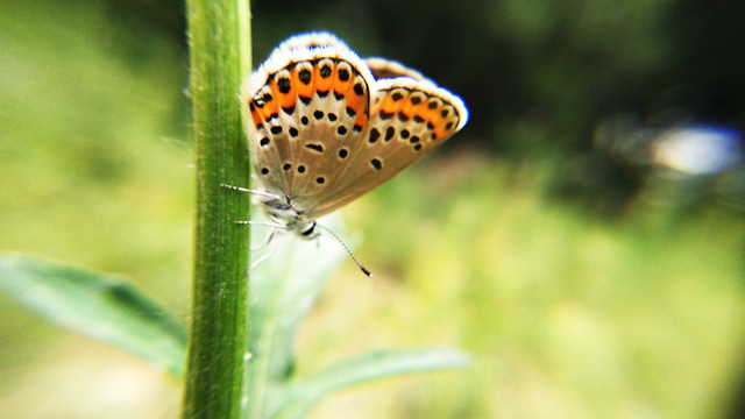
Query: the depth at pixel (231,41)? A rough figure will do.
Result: 1 inch.
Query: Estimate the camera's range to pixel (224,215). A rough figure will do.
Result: 1 inch.
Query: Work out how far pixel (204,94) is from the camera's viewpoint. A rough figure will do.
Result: 1 inch.
